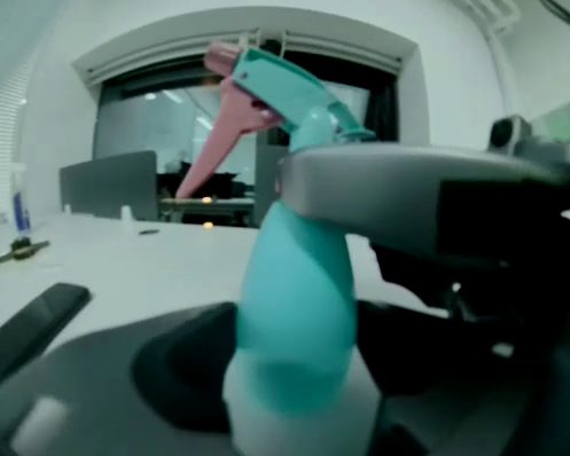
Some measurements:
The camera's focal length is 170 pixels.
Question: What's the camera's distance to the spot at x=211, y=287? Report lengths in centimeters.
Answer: 22.2

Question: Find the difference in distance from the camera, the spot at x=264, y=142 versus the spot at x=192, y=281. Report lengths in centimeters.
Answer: 56.0

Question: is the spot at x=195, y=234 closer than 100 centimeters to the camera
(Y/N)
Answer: Y

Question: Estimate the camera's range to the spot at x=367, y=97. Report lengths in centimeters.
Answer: 96.6

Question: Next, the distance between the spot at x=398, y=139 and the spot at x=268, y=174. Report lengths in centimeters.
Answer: 85.8

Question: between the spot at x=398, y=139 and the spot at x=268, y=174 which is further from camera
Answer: spot at x=398, y=139

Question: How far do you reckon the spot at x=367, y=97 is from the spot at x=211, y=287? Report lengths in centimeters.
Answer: 142.9

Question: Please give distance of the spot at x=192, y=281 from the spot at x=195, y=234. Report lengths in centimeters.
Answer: 25.2

